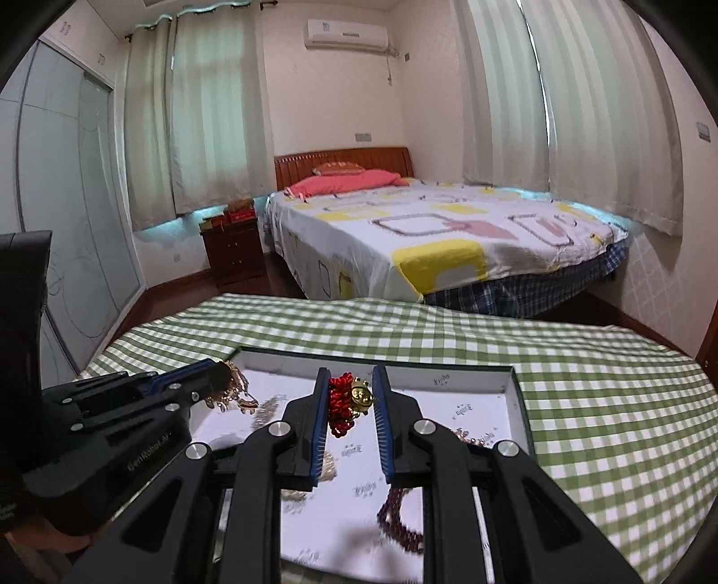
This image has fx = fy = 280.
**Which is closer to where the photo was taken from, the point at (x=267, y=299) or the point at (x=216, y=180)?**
the point at (x=267, y=299)

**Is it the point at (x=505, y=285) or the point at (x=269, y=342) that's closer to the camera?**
the point at (x=269, y=342)

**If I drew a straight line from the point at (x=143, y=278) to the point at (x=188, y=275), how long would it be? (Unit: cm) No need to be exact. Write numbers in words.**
forty-eight centimetres

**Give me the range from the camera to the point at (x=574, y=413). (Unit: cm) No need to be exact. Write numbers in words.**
twenty-one centimetres

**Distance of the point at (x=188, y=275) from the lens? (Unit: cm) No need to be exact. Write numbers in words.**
two hundred twenty-three centimetres

